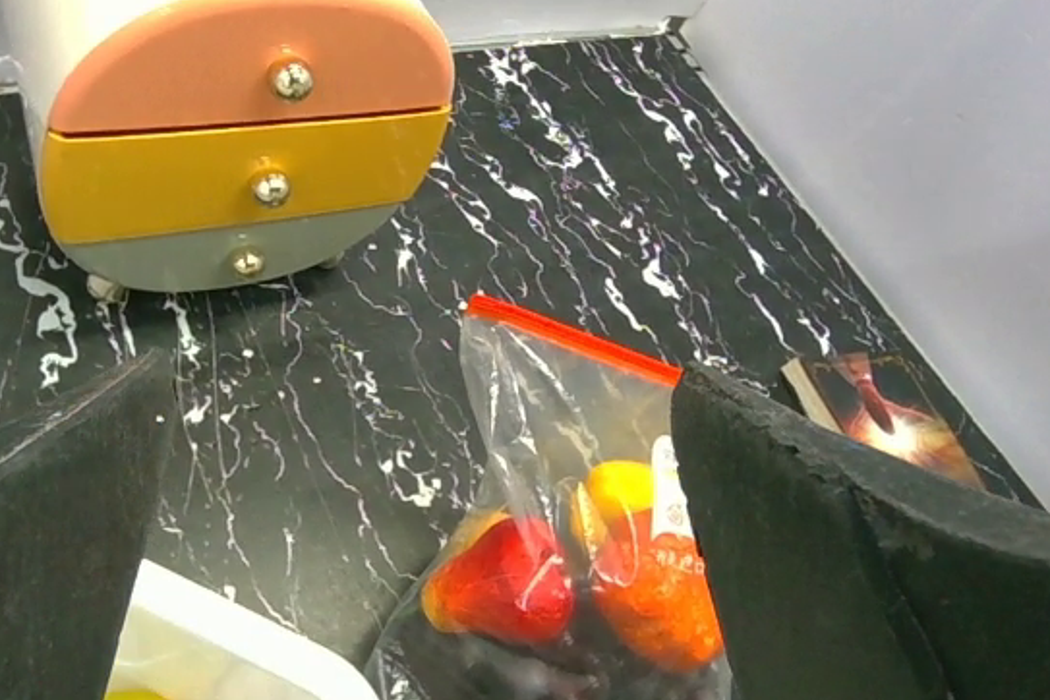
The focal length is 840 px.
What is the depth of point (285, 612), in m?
0.46
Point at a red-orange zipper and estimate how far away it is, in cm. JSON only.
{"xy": [494, 310], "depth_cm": 42.3}
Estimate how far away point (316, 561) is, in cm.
48.6
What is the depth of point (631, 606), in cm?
39.3
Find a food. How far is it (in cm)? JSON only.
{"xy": [497, 592], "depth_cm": 39.7}
